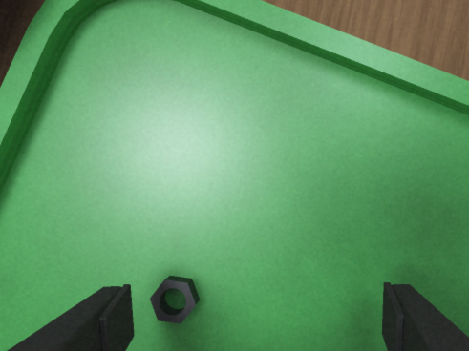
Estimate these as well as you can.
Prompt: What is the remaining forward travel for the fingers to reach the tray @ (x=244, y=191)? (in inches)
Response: About 1.3 inches along the axis.

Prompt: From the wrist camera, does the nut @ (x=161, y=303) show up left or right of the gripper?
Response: I'd say left.

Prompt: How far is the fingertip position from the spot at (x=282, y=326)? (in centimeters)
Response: Roughly 3.0 centimeters.

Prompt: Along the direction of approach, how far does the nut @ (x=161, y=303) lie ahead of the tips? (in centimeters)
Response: That'd be 2.0 centimeters.

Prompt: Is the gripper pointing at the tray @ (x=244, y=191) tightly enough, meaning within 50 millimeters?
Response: yes

